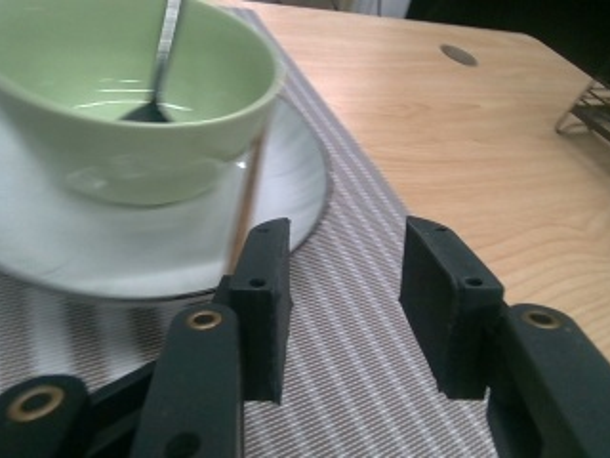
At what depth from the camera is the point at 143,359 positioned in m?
0.159

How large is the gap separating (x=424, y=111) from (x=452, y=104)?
4.9 cm

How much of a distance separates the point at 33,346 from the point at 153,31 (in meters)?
0.162

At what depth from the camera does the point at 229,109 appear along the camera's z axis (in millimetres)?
224

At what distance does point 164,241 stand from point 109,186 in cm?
3.6

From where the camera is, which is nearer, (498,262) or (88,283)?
(88,283)

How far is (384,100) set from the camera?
0.360m

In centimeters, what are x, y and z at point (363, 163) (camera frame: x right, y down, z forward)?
(4.0, -4.6, 28.8)

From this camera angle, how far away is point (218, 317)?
70mm

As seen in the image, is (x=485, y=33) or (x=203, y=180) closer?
(x=203, y=180)

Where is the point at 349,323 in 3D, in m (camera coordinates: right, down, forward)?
(0.021, 0.045, 0.197)

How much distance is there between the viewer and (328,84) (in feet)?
1.151

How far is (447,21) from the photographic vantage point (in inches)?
57.36

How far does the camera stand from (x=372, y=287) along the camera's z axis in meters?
0.216

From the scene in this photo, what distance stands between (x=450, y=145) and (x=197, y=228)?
0.765 ft

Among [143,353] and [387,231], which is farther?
[387,231]

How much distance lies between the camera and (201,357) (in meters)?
0.060

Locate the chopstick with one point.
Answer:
(246, 203)
